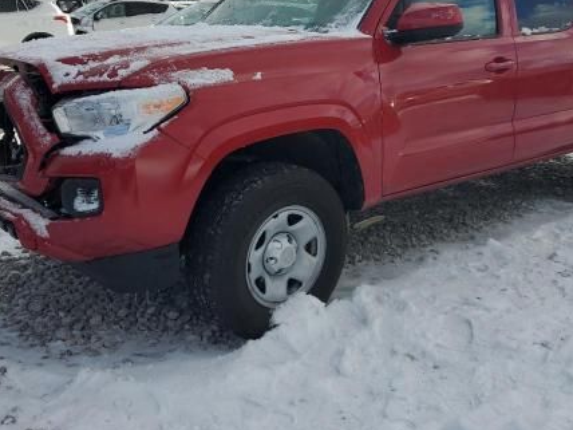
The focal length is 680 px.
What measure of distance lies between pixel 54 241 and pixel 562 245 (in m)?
3.09

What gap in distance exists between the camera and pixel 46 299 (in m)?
3.70

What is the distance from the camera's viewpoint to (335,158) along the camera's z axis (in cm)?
340

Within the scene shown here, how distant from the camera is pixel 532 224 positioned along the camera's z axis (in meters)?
4.72

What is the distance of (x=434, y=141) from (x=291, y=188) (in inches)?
40.1

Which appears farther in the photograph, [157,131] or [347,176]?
[347,176]

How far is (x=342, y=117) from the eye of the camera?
10.4ft

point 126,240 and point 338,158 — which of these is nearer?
point 126,240

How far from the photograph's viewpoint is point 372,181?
341 cm

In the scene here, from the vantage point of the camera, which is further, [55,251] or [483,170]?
[483,170]

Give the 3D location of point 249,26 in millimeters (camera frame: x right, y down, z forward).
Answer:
(-208, -1072, 3817)

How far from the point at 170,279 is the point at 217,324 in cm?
38

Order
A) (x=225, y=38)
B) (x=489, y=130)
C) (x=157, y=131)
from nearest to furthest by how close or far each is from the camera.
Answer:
1. (x=157, y=131)
2. (x=225, y=38)
3. (x=489, y=130)

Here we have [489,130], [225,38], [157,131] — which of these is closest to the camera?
[157,131]

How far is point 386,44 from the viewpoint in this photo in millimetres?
3342

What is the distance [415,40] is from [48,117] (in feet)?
5.73

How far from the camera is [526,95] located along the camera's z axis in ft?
13.4

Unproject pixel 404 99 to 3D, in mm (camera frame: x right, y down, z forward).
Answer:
(608, -591, 3417)

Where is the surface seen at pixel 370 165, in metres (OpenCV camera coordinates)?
(0.42, -0.25, 3.36)

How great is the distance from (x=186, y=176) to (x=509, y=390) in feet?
5.12

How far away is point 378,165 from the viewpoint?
3.40 meters

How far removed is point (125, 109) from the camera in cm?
269

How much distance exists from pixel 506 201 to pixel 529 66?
1.47m
